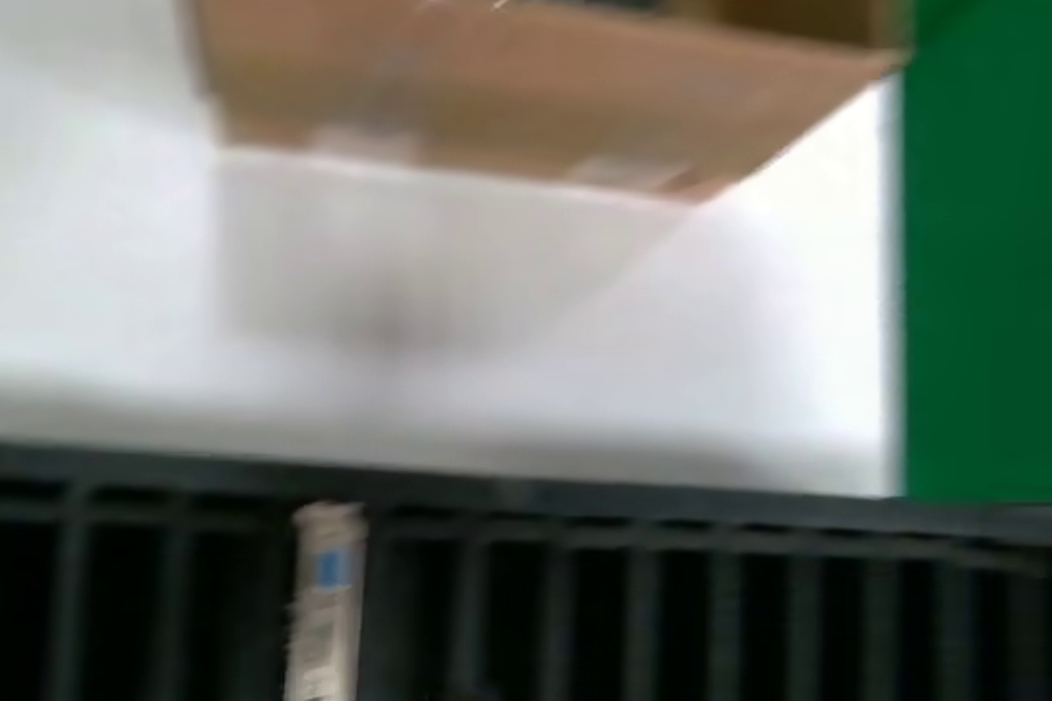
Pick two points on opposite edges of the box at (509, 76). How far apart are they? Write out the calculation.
True span ≈ 31.0 cm
Edge pixels: (211, 76), (879, 76)
Span in the image = 879 - 211 = 668 px
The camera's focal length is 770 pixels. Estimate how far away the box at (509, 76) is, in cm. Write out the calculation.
Distance from the camera = focal length * true span / span in the image = 770 * 31.0 / 668 = 35.7 cm
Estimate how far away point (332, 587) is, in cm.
30.8
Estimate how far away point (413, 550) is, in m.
0.336
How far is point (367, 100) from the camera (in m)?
0.379
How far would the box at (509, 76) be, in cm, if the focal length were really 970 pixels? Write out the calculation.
Distance from the camera = focal length * true span / span in the image = 970 * 31.0 / 668 = 45.0 cm
